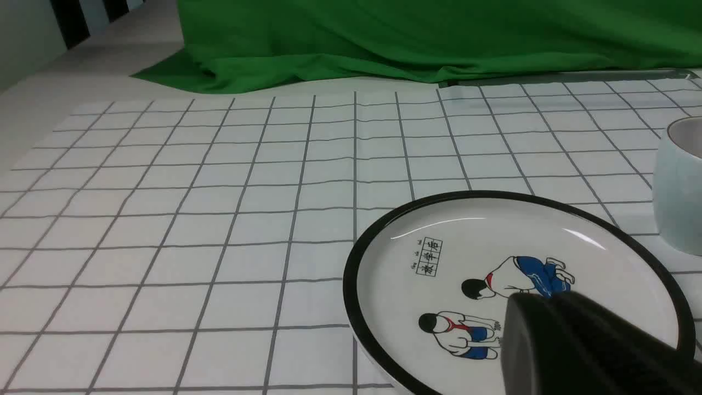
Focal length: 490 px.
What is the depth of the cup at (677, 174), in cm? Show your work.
Actual size: about 8.7 cm
Opposite edges: (677, 120), (677, 249)
Size in pixels = 249 - 120 = 129 px
Depth = focal length * actual size / size in pixels = 490 * 8.7 / 129 = 33.0 cm
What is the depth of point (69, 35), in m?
1.08
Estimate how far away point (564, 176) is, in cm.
42.1
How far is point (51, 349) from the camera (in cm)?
29.3
